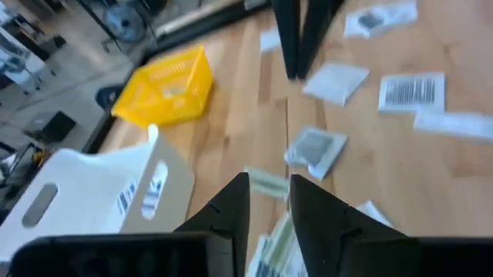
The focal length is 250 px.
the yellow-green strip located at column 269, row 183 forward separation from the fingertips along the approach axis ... 13 cm
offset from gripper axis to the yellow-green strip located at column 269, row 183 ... right: 1 cm, down: 7 cm
